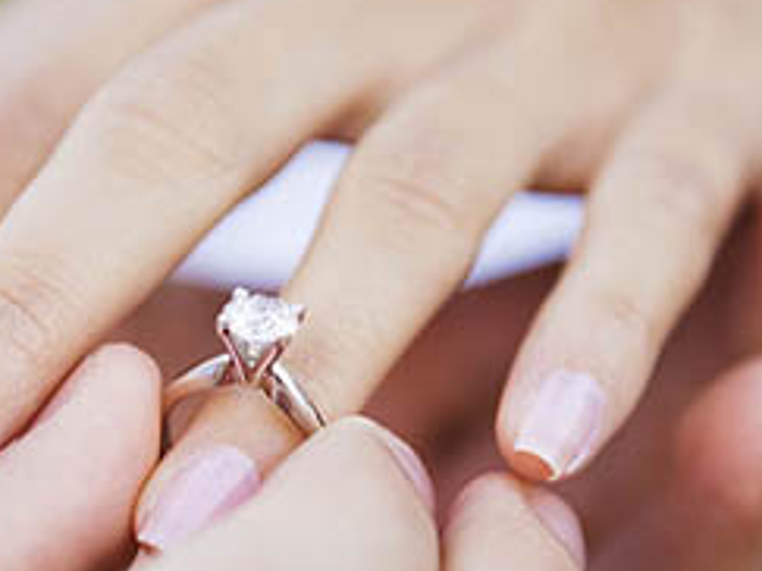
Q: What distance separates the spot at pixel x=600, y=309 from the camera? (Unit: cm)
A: Approx. 30.5cm
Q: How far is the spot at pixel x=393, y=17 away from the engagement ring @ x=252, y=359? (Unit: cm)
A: Approx. 7.6cm
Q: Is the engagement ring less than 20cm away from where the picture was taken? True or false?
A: False
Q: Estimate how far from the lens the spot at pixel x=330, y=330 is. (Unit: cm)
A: Approx. 29.9cm
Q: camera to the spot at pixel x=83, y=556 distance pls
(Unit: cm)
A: Approx. 27.0cm
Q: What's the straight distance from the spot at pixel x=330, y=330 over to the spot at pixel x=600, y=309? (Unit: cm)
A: Approx. 3.3cm
